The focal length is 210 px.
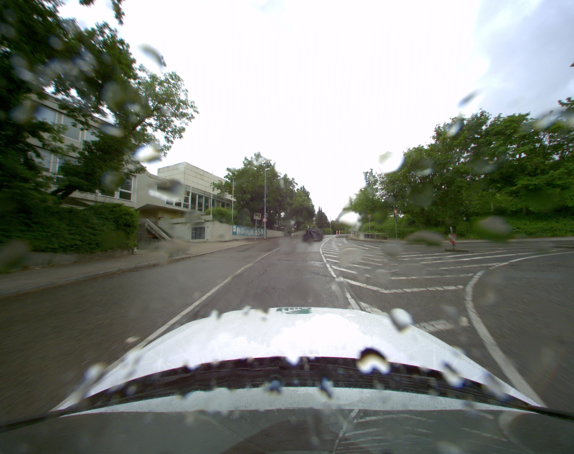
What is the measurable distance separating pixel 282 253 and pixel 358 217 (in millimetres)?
34368

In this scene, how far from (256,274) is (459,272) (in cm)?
650

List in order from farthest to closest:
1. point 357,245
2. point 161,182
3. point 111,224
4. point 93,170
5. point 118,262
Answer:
point 161,182 → point 357,245 → point 111,224 → point 93,170 → point 118,262

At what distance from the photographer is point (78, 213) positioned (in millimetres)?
11750

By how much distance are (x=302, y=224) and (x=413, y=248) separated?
178ft

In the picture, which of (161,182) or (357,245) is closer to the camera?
(357,245)

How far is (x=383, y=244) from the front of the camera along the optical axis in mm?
20018

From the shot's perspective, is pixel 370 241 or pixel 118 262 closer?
pixel 118 262

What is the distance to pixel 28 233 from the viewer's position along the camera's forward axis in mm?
7561

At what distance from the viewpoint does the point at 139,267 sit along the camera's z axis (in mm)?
8619

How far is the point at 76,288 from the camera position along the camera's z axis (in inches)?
218

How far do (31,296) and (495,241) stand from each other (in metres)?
23.9

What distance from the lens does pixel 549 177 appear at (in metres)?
18.3

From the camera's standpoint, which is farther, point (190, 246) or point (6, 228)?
point (190, 246)

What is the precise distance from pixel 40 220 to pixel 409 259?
50.1ft

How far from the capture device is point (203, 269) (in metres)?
8.26

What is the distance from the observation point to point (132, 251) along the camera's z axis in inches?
479

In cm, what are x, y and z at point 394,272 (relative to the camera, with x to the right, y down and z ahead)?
(338, 148, 697)

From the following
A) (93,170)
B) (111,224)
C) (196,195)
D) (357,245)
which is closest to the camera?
(93,170)

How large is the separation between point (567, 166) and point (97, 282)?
112 feet

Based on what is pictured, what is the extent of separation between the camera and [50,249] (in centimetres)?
801

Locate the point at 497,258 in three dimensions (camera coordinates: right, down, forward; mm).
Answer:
(8578, 1352, 8946)

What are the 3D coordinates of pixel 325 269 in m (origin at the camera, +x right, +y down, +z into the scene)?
(1.23, 1.54, 7.73)
